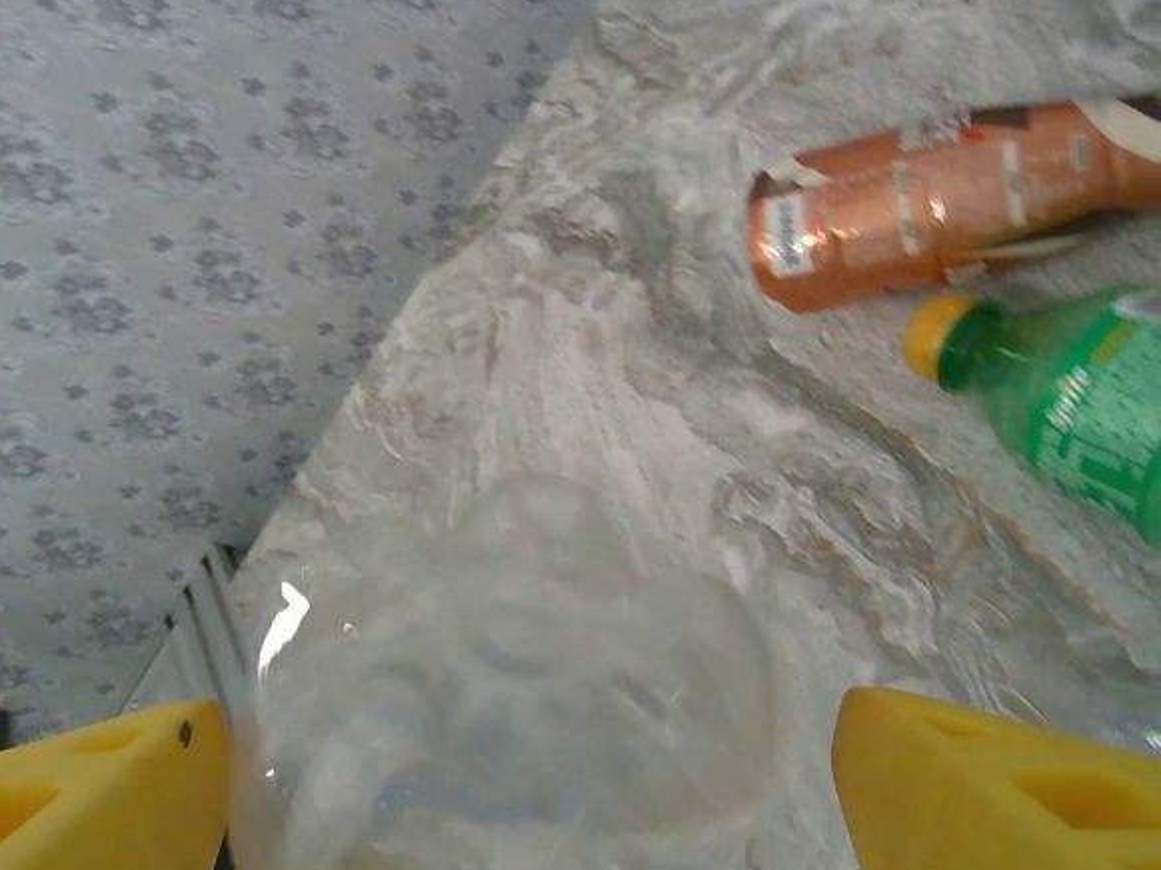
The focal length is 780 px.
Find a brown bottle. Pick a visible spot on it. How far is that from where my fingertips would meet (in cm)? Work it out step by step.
Where the fingertips would meet: at (533, 732), depth: about 9.3 cm
Brown bottle: at (958, 197), depth: about 24.3 cm
Ahead = object depth - fingertip depth = 24.3 - 9.3 = 15.0 cm
Right of the fingertips: about 13.5 cm
Down from the fingertips: about -11.1 cm
Straight-line distance = sqrt(ahead^2 + right^2 + down^2) = sqrt(15.0^2 + 13.5^2 + (-11.1)^2) = 23.0 cm
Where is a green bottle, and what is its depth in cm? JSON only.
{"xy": [1066, 377], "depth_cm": 20.1}
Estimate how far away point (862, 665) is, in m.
0.265
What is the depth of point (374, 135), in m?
0.539
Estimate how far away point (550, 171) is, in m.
0.484
